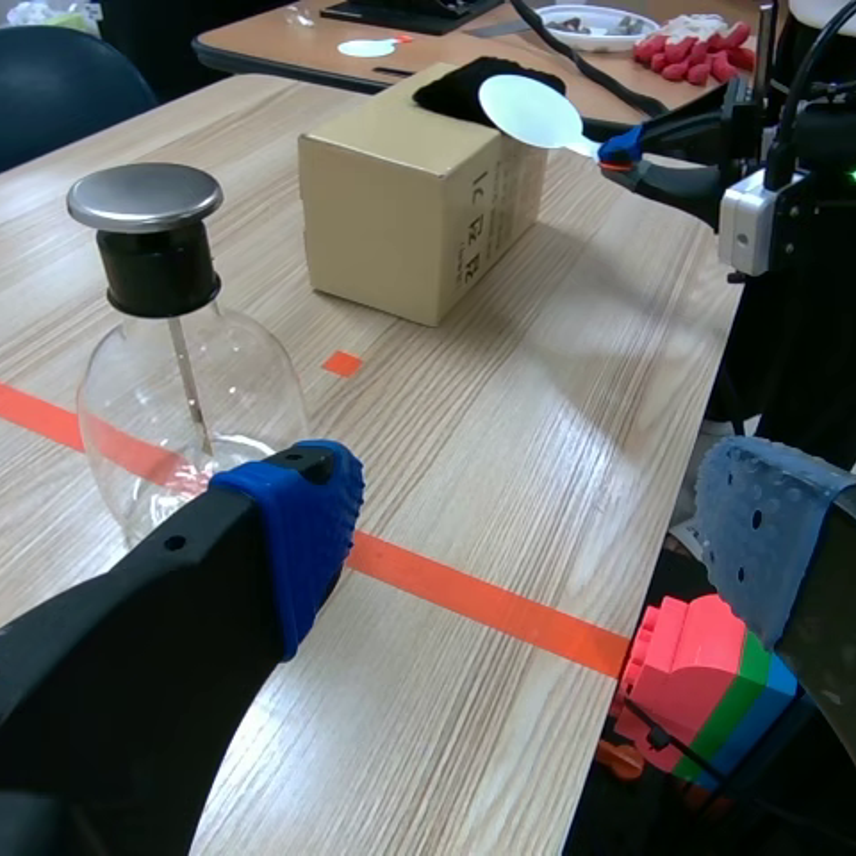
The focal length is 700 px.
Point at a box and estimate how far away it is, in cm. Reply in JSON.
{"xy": [419, 197], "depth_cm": 39.7}
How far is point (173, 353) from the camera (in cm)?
26.1
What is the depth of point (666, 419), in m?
0.397
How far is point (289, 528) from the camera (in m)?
0.106
